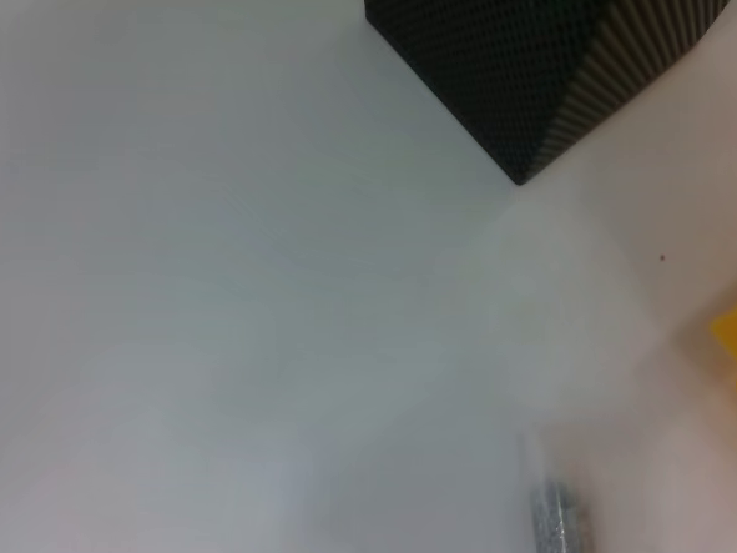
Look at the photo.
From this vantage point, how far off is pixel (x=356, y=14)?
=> 23.0 cm
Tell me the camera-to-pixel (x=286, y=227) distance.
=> 21.7 cm
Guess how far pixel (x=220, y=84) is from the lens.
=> 22.7 cm
